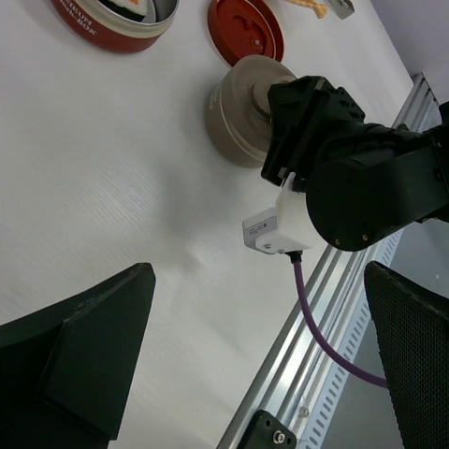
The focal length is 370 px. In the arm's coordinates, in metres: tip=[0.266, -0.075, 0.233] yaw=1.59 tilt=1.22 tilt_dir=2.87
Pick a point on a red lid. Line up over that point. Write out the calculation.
Red lid: pixel (243, 25)
Spot straight below the gripper: (103, 296)
Error right in the image ≈ 0.142 m
Error up in the image ≈ 0.362 m
Image right, in the arm's axes = (cos(yaw), sin(yaw)) = (cos(1.59), sin(1.59)) = (-0.019, 1.000)
Image up, in the arm's axes = (-sin(yaw), cos(yaw)) = (-1.000, -0.019)
Move = error right × image right + error up × image up = 0.142 × (-0.019, 1.000) + 0.362 × (-1.000, -0.019) = (-0.365, 0.135) m
Goal = tip + move = (0.266, -0.075) + (-0.365, 0.135) = (-0.099, 0.060) m
Distance to move = √((-0.365)² + 0.135²) = 0.389 m
Lined up before the move (within 0.02 m)? 0.389 ≥ 0.02, so no
